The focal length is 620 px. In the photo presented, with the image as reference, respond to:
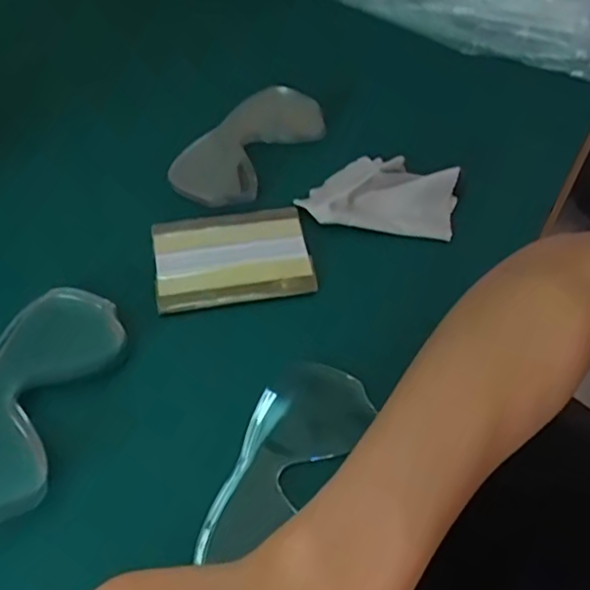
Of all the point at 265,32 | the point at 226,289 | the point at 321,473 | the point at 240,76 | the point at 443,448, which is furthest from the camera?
the point at 240,76

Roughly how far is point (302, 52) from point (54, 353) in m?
0.528

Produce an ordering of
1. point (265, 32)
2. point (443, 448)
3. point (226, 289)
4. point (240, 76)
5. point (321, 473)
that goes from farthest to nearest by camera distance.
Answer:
point (240, 76) → point (265, 32) → point (226, 289) → point (321, 473) → point (443, 448)

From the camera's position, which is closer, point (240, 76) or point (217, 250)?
point (217, 250)

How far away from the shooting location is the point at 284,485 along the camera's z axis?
0.330 meters

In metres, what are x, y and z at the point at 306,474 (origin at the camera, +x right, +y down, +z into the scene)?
(0.006, 0.096, 0.334)

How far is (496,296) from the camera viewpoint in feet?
1.004

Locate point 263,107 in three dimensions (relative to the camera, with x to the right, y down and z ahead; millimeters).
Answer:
(-25, -146, 486)

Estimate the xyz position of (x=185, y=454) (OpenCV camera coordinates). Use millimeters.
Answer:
(-71, 103, 402)

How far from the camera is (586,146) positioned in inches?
21.03

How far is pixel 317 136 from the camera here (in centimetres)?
49.6

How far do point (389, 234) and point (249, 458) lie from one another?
187 mm

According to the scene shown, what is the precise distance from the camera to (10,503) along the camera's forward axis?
1.002 ft

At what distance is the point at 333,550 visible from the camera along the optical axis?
8.82 inches

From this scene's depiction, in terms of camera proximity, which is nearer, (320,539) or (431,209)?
(320,539)

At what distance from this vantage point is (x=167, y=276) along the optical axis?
40.6 centimetres

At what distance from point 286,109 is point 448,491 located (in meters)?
0.334

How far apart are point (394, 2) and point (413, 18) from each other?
23mm

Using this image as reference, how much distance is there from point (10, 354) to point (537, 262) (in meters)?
0.287

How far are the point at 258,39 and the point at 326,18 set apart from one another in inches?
6.60

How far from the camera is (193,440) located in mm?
400

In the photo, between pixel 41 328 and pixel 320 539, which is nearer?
pixel 320 539

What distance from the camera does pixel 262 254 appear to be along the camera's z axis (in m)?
0.416
